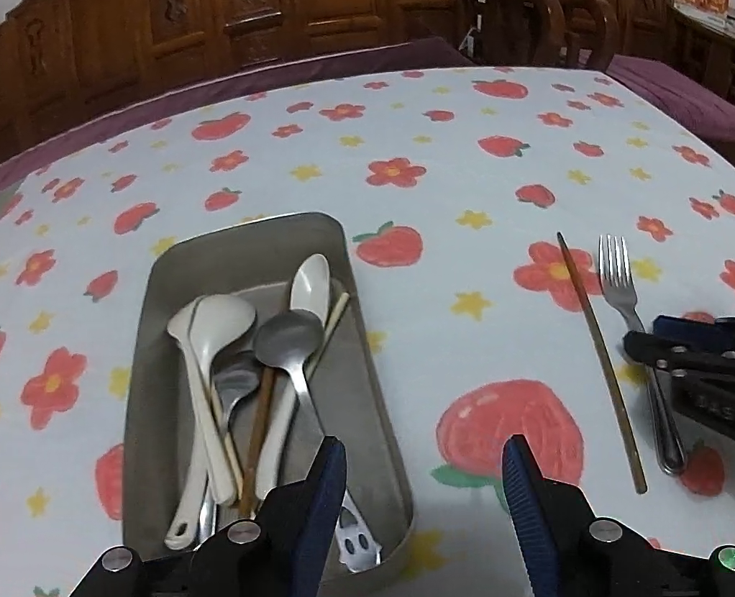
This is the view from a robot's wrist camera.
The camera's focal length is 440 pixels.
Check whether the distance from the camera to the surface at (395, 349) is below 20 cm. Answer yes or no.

No

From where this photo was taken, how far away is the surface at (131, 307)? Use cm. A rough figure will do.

31 cm

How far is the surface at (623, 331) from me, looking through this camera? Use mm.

253 mm

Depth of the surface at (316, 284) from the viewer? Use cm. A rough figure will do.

28 cm

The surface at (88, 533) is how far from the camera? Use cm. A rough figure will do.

19 cm

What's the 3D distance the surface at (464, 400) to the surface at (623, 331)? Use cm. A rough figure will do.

12 cm

